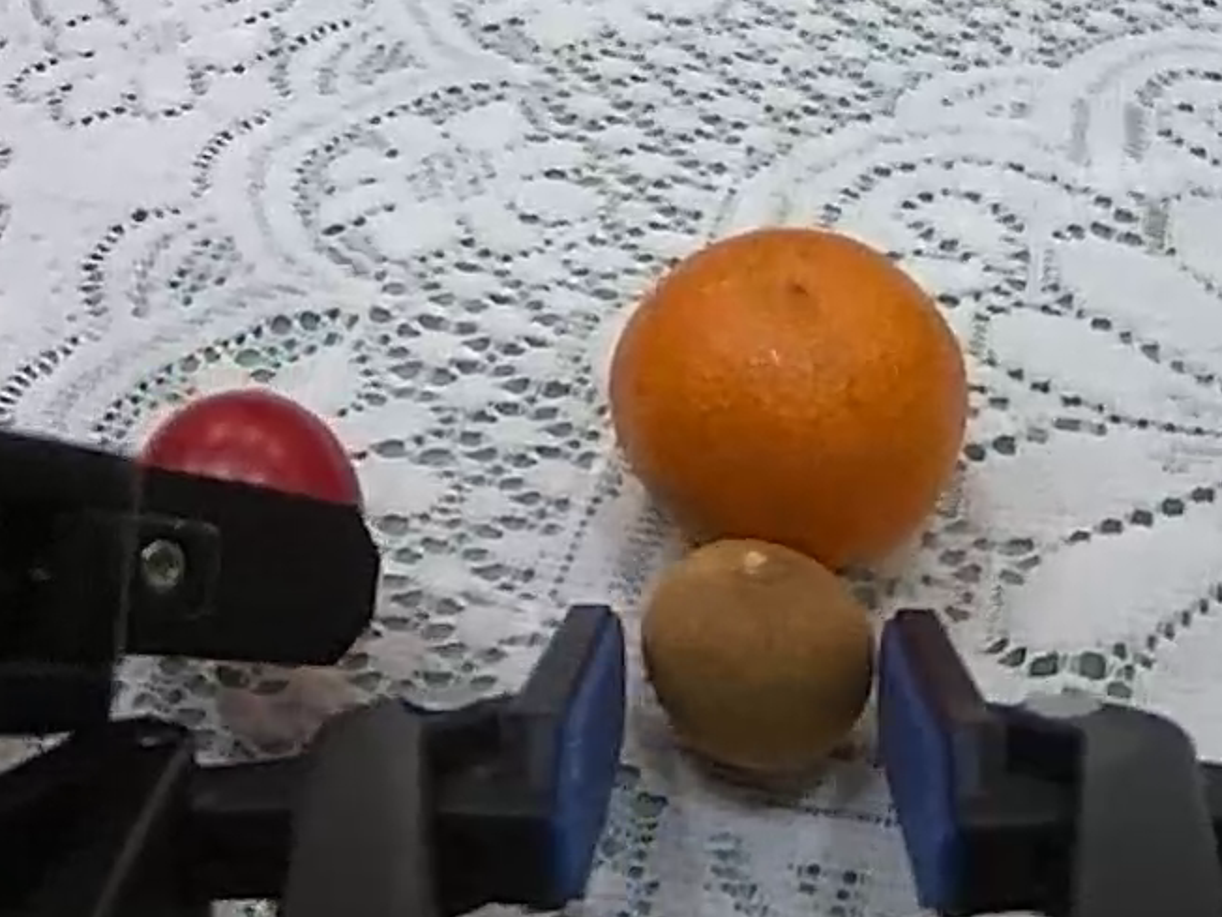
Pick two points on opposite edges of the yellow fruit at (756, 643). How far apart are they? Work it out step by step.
Real size ≈ 2.7 cm
Endpoints: (756, 542), (756, 771)
Size in the image = 771 − 542 = 229 px
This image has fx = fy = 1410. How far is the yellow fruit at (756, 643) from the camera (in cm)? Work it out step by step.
Depth = focal length × real size / size in the image = 1410 × 2.7 / 229 = 16.6 cm
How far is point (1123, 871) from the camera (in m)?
0.075
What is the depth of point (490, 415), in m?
0.211
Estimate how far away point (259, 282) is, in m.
0.231
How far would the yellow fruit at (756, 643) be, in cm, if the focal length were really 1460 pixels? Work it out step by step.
Depth = focal length × real size / size in the image = 1460 × 2.7 / 229 = 17.2 cm
